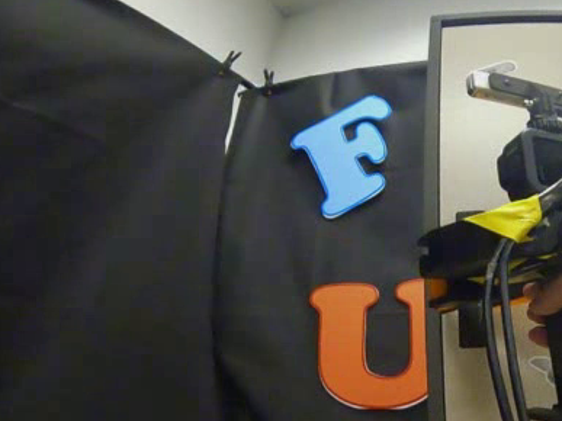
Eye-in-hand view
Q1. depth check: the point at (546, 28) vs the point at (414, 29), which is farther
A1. the point at (414, 29)

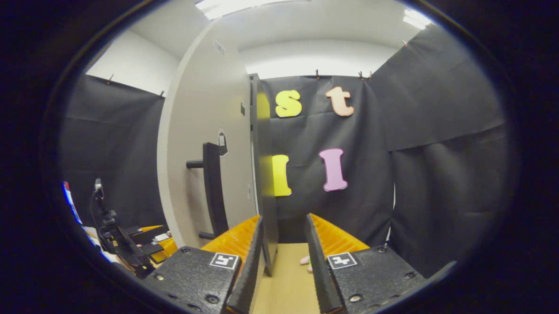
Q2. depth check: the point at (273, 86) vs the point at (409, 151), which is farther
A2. the point at (273, 86)

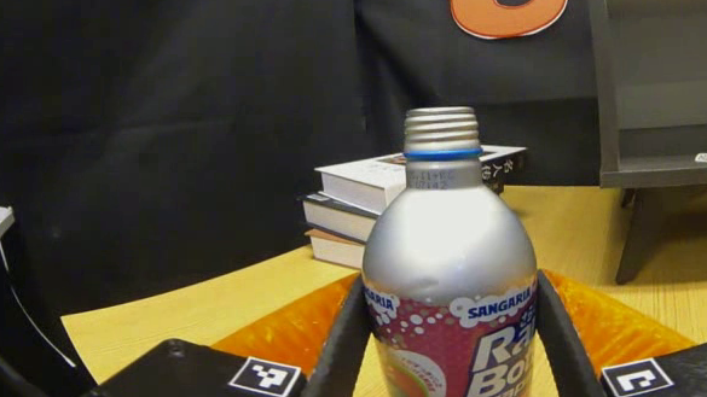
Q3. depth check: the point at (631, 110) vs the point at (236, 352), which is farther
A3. the point at (631, 110)

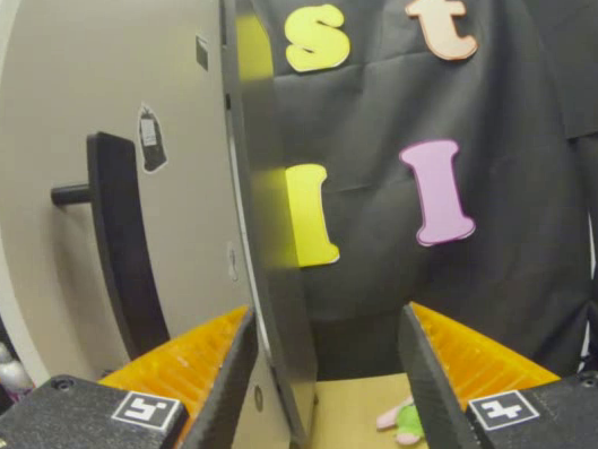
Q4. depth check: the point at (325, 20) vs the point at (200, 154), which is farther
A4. the point at (325, 20)

